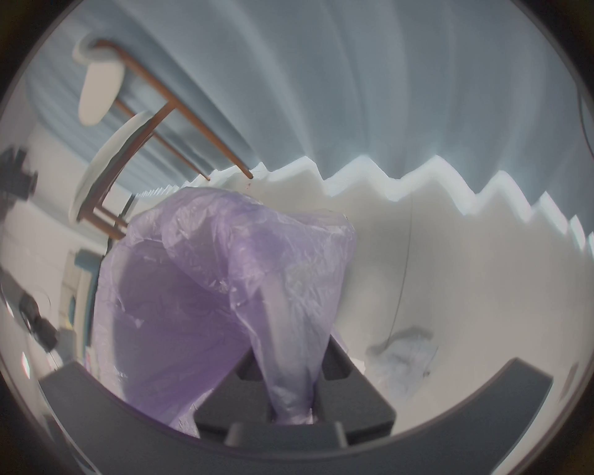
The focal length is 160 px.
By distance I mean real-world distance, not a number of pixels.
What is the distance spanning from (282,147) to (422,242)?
1.511ft

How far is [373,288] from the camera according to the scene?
0.964 ft

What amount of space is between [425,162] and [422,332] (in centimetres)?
37.5

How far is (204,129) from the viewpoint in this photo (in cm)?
39.9

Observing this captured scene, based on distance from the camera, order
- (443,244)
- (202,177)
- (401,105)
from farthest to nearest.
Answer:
1. (202,177)
2. (443,244)
3. (401,105)

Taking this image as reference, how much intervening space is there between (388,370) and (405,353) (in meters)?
0.040

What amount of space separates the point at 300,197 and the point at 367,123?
26.4 cm

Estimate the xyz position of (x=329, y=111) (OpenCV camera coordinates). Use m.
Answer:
(0.069, -0.259, 0.274)

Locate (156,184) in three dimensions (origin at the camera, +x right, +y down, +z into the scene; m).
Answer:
(-1.141, -0.434, 1.009)

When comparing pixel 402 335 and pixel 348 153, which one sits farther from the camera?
pixel 348 153

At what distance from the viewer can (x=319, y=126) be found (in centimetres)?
29.0

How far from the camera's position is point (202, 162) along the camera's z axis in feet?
2.149

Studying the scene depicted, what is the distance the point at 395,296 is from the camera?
10.62 inches

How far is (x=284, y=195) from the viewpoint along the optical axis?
0.497 metres

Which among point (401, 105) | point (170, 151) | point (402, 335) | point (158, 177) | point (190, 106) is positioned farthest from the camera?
point (158, 177)

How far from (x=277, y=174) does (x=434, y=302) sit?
0.581 meters

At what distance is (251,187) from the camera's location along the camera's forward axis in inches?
23.20

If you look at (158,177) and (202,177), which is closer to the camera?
(202,177)

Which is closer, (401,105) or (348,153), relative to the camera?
(401,105)

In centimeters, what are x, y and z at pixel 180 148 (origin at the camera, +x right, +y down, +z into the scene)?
(-52.4, -40.4, 56.9)

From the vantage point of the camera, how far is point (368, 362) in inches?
9.34

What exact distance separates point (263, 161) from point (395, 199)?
418mm

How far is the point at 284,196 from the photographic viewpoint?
1.626 feet
